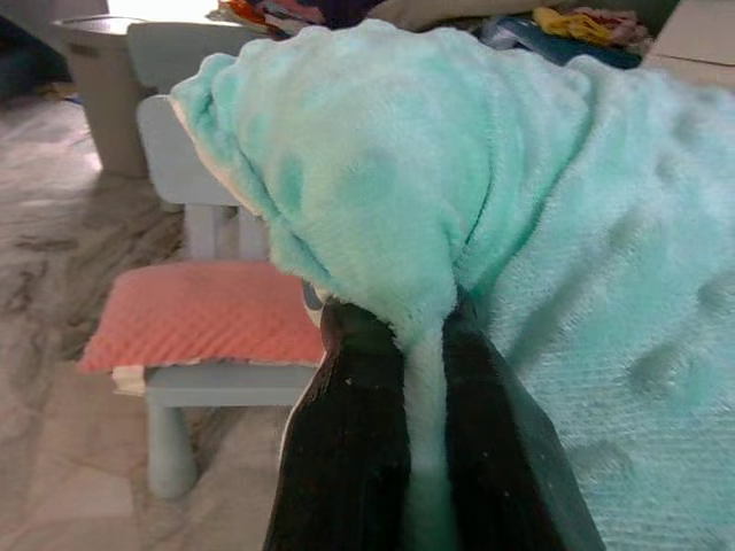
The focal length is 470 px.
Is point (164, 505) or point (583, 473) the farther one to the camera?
point (164, 505)

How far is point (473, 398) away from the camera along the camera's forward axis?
0.064 meters

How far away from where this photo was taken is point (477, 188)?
9.4cm

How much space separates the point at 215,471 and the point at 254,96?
3.281 feet

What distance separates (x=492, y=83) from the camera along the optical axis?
0.104 m

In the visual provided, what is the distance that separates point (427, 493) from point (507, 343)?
4.1 cm

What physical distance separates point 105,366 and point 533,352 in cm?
77.4

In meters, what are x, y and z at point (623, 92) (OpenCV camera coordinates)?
(0.063, -0.046, 0.119)

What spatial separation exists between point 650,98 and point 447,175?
0.074 metres

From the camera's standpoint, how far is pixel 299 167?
3.43 inches

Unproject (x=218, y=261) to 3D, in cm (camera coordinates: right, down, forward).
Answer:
(-28.9, -2.5, 88.4)

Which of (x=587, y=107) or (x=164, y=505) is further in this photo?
(x=164, y=505)

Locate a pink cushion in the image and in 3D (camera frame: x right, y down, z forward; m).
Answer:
[202,316], at (-0.272, 0.067, 0.752)

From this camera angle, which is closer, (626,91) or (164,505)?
(626,91)

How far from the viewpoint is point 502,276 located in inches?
3.81

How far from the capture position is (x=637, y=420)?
8.9 cm

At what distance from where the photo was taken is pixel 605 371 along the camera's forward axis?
9.2 centimetres

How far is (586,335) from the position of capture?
93 millimetres
